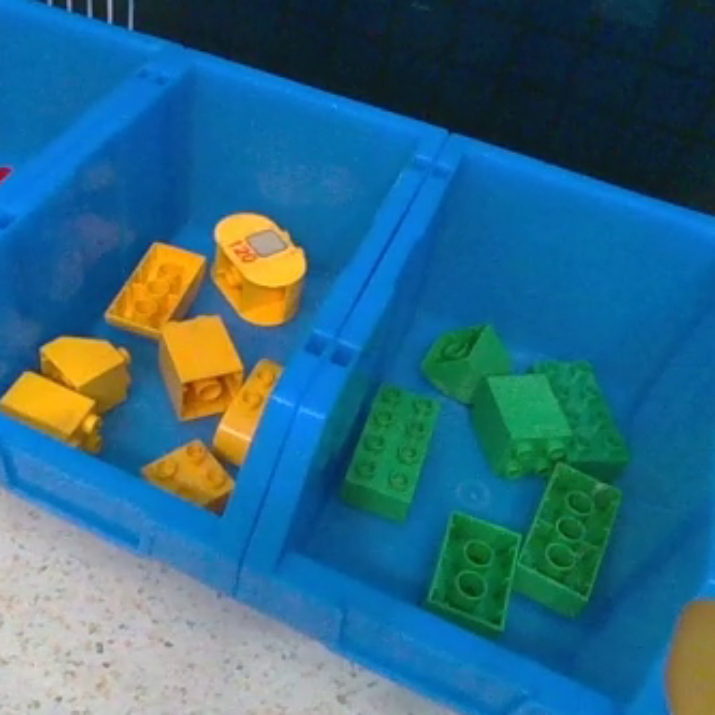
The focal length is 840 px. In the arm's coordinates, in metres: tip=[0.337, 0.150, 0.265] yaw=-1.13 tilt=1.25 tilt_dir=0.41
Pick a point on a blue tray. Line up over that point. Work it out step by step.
Blue tray: pixel (600, 230)
Going straight down, the gripper lands: below the image
Gap right in the image ~ 0.186 m
Gap up in the image ~ 0.282 m
Image right, in the arm's axes = (cos(yaw), sin(yaw)) = (cos(-1.13), sin(-1.13)) = (0.427, -0.904)
Image up, in the arm's axes = (-sin(yaw), cos(yaw)) = (0.904, 0.427)
Move = gap right * image right + gap up * image up = 0.186 * (0.427, -0.904) + 0.282 * (0.904, 0.427) = (0.334, -0.048) m
Goal = tip + move = (0.337, 0.150) + (0.334, -0.048) = (0.671, 0.102) m
Length of the move = sqrt(0.334**2 + (-0.048)**2) = 0.337 m
Lined up to begin with (within 0.02 m)? 0.337 >= 0.02, so no
